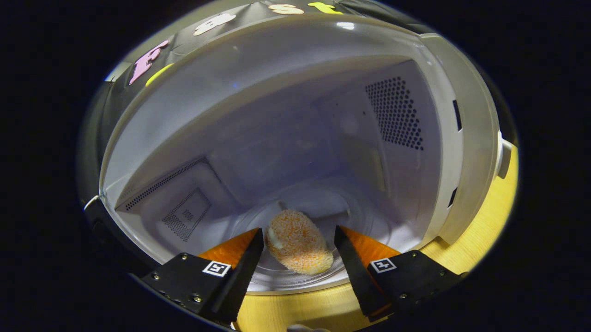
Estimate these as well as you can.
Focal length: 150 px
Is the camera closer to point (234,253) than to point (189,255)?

no

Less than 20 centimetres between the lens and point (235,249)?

yes

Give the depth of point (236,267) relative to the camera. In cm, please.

about 6.9 centimetres

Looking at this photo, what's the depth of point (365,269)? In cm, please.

about 6.4 centimetres

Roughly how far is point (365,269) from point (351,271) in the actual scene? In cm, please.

about 2.3 centimetres

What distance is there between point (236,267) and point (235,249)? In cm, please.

about 2.5 centimetres

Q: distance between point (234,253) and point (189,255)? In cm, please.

about 3.6 centimetres

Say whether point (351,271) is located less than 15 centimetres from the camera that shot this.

yes

